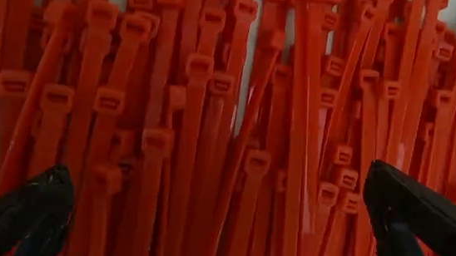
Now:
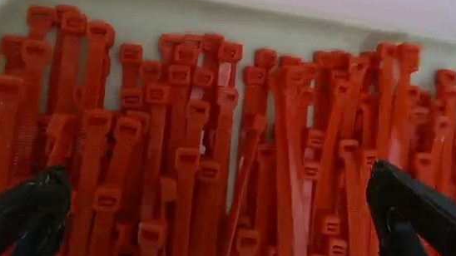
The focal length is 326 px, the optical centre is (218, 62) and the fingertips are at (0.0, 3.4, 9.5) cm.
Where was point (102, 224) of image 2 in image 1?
[103, 128]
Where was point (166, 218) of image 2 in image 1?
[173, 127]
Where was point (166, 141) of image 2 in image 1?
[176, 47]
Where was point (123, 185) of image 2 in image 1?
[127, 88]
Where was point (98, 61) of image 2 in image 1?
out of view
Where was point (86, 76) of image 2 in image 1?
out of view
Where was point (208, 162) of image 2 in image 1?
[221, 73]
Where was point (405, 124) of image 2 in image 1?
[429, 59]
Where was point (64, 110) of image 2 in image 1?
out of view
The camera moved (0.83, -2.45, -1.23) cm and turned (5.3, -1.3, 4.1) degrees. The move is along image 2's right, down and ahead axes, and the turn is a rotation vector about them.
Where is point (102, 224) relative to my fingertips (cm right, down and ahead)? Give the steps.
Same point in image 1: (103, 128)
Lens distortion: small
Without the rotation = (103, 128) rotated by (-5.3, 1.3, -4.1) degrees = (115, 167)
Parallax in y = 167 - 224 = -57 px
Pixels from centre = 167 - 62 = 105 px
Depth = (focal length * move down - pixels from centre * move ahead) / parallax = (326 * (-2.45) - 105 * (-1.23)) / (-57) = (-798.7 - (-129.15)) / (-57) = -669.55 / (-57) = 11.7 cm
Right of the camera = (x - centre x) * depth / focal length = (102 - 218) * 11.7 / 326 = -4.2 cm
Down from the camera = (y - centre y) * depth / focal length = (224 - 62) * 11.7 / 326 = 5.8 cm
Offset = (right, down, depth) - fingertips = (-4.2, 5.8, 11.7) - (0.0, 3.4, 9.5) = (-4.2, 2.4, 2.2) cm
Is that point where the fingertips would close? no
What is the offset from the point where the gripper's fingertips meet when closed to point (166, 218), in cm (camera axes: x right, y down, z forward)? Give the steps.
Same point in image 1: (173, 127)
Lens distortion: small
Without the rotation = (173, 127) rotated by (-5.3, 1.3, -4.1) degrees = (185, 162)
Parallax in y = 162 - 218 = -56 px
Pixels from centre = 162 - 62 = 100 px
Depth = (focal length * move down - pixels from centre * move ahead) / parallax = (326 * (-2.45) - 100 * (-1.23)) / (-56) = (-798.7 - (-123)) / (-56) = -675.7 / (-56) = 12.1 cm
Right of the camera = (x - centre x) * depth / focal length = (166 - 218) * 12.1 / 326 = -1.9 cm
Down from the camera = (y - centre y) * depth / focal length = (218 - 62) * 12.1 / 326 = 5.8 cm
Offset = (right, down, depth) - fingertips = (-1.9, 5.8, 12.1) - (0.0, 3.4, 9.5) = (-1.9, 2.4, 2.6) cm
Is that point where the fingertips would close? no
